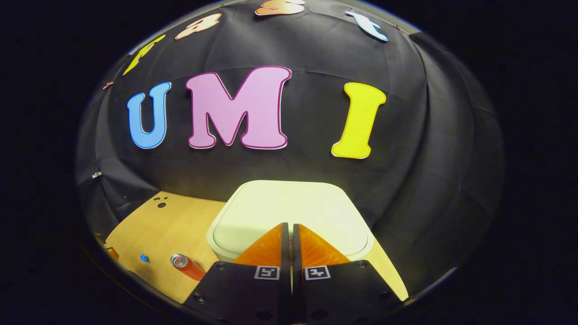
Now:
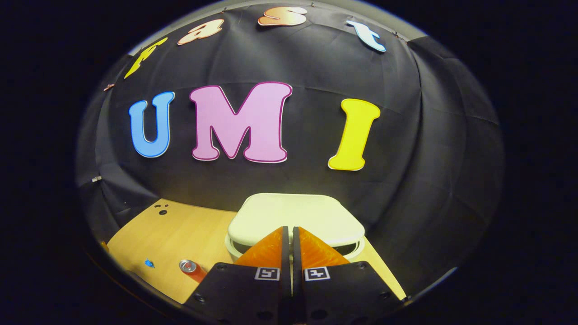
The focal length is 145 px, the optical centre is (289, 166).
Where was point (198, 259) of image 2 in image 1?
[192, 253]
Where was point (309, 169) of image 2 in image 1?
[311, 157]
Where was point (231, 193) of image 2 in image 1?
[230, 183]
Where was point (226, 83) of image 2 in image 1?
[223, 69]
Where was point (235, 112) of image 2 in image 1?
[232, 97]
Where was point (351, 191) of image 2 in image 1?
[356, 181]
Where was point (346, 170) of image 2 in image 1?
[350, 158]
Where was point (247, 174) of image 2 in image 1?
[245, 163]
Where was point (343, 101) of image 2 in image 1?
[346, 84]
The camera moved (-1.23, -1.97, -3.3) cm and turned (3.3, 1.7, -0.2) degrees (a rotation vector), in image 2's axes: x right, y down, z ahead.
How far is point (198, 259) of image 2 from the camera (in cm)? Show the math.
In image 1: (192, 253)
Lens distortion: too large to triangulate
Depth ≈ 31.5 cm
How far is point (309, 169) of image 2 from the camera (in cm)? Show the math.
In image 1: (311, 157)
Lens distortion: small
Without the rotation = (311, 157) rotated by (-3.3, -1.7, 0.2) degrees = (307, 165)
Parallax in y = 165 - 169 = -4 px, too small to triangulate
Depth ≈ 51.8 cm
